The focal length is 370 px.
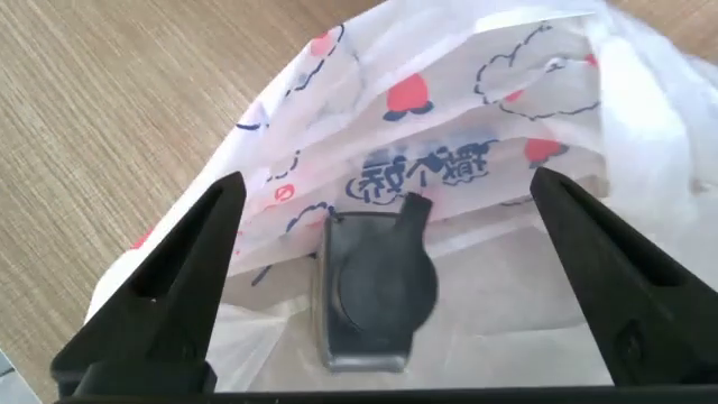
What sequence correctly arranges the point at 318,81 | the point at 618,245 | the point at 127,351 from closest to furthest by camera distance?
the point at 127,351, the point at 618,245, the point at 318,81

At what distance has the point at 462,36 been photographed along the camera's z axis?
17.2 cm

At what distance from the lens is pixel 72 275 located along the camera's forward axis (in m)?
0.210

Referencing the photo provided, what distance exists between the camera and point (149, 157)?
232mm

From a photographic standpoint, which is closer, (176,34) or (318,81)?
(318,81)

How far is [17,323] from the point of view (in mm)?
200

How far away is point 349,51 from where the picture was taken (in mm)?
150

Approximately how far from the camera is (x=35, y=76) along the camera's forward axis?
0.764 ft

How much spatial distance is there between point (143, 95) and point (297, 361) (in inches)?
7.82

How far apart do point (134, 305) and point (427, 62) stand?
0.488 ft

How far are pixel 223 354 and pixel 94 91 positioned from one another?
0.619 feet

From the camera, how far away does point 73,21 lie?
24.6cm

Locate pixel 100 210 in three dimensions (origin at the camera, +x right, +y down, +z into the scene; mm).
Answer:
(-156, 5, 220)

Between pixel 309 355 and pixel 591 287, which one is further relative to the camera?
pixel 309 355

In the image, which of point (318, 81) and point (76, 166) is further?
point (76, 166)

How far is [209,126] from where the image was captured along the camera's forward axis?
0.243 meters

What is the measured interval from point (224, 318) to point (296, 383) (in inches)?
2.21

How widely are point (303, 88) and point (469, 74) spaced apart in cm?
9.1

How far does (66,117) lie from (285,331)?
0.637 feet

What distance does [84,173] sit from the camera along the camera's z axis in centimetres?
22.4

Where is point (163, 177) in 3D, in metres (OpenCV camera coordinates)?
(-0.123, -0.015, 0.230)

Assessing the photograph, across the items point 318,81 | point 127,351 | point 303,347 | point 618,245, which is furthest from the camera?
point 303,347

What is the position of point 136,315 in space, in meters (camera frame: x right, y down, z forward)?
(-0.042, 0.022, 0.068)
